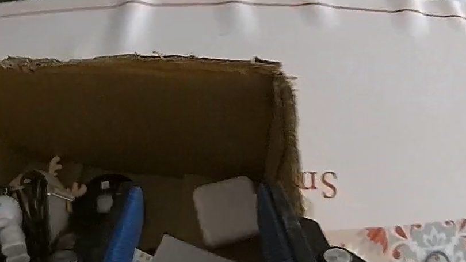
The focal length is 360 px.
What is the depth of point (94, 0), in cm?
45.0
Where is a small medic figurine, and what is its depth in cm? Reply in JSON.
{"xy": [7, 225], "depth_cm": 19.2}
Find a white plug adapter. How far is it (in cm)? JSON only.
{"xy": [228, 211], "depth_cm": 23.4}
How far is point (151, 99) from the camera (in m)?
0.192
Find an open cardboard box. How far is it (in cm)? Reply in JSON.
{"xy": [101, 72], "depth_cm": 17.7}
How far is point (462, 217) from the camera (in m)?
0.238
